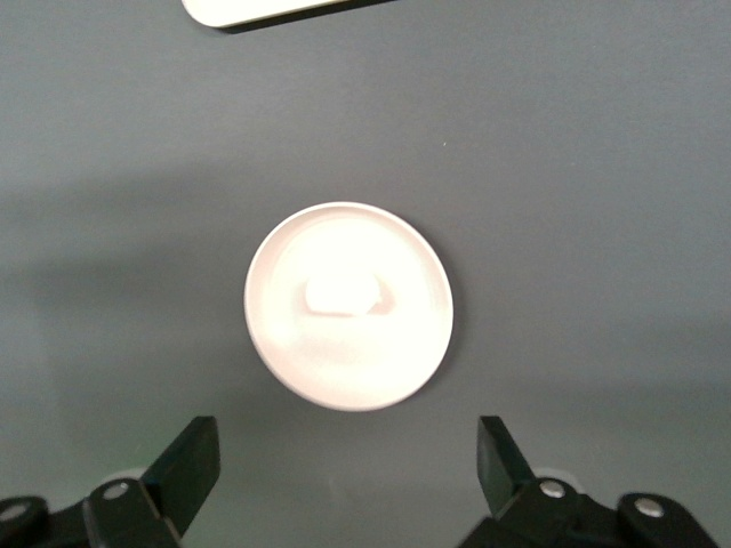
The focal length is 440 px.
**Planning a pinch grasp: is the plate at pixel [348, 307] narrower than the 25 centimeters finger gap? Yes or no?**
Yes.

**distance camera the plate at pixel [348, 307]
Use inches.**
14.9

